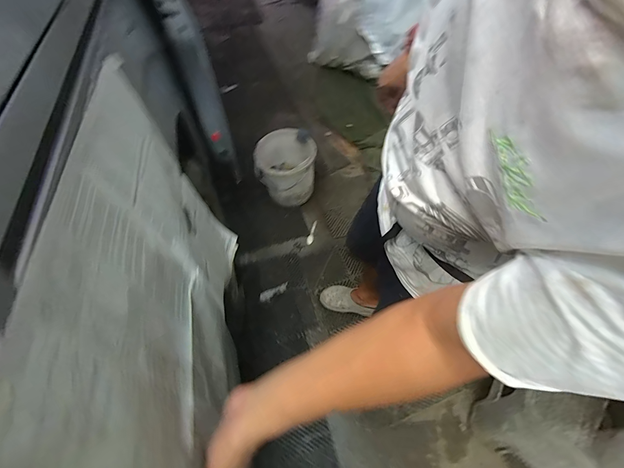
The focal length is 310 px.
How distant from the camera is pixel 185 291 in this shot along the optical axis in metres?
0.52

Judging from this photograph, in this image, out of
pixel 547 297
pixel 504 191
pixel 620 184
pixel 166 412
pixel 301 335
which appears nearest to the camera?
pixel 620 184

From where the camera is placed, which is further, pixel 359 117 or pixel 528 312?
pixel 359 117

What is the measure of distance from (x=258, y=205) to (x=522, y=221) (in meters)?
1.59

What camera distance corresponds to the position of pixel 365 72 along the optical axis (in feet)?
7.78

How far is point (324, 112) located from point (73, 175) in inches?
79.55

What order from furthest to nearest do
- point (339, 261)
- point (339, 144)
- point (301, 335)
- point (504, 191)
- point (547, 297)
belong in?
point (339, 144) → point (339, 261) → point (301, 335) → point (504, 191) → point (547, 297)

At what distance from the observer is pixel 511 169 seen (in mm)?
228

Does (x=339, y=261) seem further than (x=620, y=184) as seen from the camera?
Yes

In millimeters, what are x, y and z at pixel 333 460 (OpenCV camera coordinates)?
(75, 786, 1089)

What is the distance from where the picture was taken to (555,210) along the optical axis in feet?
0.66

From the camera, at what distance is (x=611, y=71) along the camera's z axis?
16.0 centimetres

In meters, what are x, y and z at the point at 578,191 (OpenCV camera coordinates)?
(0.158, -0.025, 0.186)

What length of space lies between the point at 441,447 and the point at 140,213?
47.70 inches

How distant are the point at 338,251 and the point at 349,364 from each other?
121.6 centimetres

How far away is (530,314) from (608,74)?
0.15m

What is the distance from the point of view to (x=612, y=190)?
0.559 feet

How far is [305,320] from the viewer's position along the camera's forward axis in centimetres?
136.0

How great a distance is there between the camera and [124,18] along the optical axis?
0.89 metres

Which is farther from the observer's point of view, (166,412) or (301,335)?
(301,335)

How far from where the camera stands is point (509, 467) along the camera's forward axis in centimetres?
101.1

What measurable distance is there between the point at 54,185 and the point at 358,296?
3.608 ft

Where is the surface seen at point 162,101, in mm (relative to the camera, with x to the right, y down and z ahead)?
(-489, -434, 1024)
